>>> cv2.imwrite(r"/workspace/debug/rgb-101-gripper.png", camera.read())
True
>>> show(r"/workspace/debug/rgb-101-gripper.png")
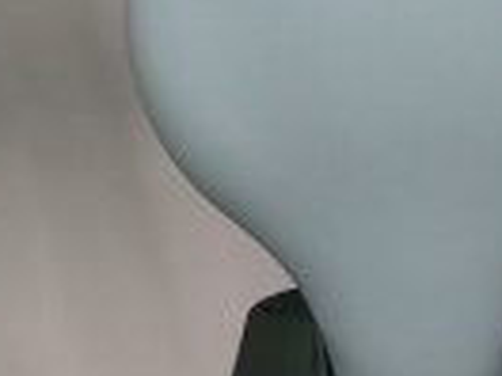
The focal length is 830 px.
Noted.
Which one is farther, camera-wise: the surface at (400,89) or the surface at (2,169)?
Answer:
The surface at (2,169).
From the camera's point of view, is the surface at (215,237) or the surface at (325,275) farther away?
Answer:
The surface at (215,237).
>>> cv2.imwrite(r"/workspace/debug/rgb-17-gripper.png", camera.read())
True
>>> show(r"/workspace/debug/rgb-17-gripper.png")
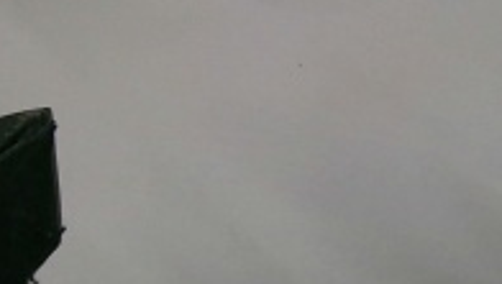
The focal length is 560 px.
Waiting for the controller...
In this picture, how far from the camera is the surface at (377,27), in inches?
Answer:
Approximately 9.7 inches.
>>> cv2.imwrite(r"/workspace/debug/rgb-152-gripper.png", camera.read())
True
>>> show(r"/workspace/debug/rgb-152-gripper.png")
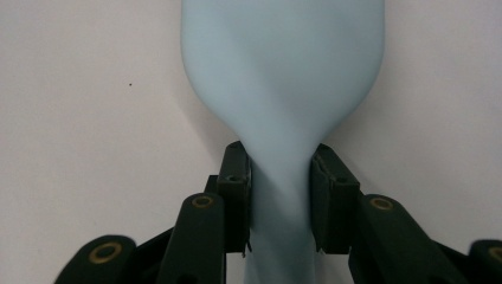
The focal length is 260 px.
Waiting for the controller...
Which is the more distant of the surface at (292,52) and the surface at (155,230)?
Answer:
The surface at (155,230).
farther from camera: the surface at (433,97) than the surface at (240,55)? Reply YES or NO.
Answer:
YES.
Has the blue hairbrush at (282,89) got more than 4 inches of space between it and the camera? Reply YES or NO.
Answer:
NO.
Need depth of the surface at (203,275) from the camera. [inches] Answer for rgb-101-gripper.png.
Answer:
Approximately 13.8 inches.
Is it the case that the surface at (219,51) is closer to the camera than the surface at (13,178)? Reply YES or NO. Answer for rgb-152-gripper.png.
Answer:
YES.
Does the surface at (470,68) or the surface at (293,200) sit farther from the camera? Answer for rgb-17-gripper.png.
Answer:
The surface at (470,68).
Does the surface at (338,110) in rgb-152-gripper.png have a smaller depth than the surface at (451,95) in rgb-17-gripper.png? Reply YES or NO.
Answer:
YES.
